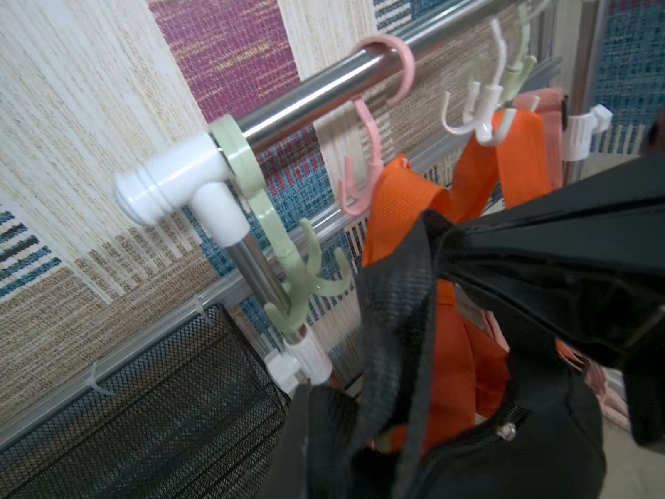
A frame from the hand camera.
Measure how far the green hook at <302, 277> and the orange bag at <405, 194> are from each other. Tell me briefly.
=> It's about 9.2 centimeters.
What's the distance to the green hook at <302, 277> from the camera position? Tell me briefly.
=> It's roughly 19.4 centimeters from the lens.
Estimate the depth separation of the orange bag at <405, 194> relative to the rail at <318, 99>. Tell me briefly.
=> 4.4 centimeters more distance.
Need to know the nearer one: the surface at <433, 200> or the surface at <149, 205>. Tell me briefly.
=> That's the surface at <149, 205>.
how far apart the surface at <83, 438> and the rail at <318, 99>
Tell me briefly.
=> About 42.1 centimeters.
